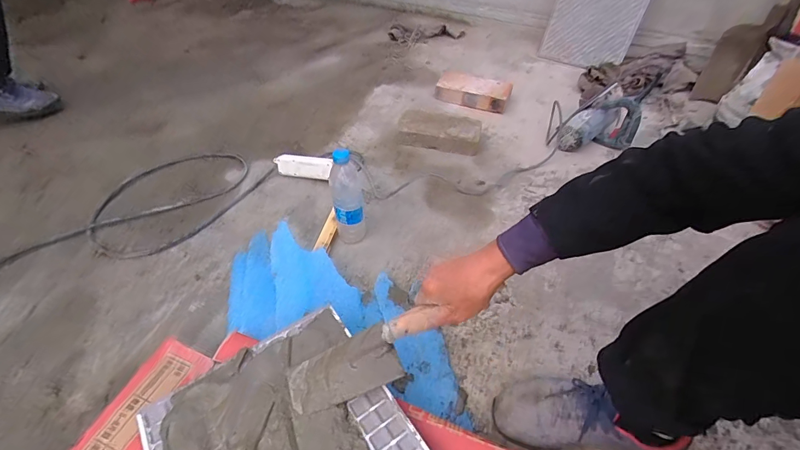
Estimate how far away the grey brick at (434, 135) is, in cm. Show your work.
Edges: (397, 124), (480, 138)
True span ~ 23.9 cm
Span in the image = sqrt((480 - 397)**2 + (138 - 124)**2) = 84 px
Focal length ~ 380 px
Distance from the camera = focal length * true span / span in the image = 380 * 23.9 / 84 = 108.1 cm
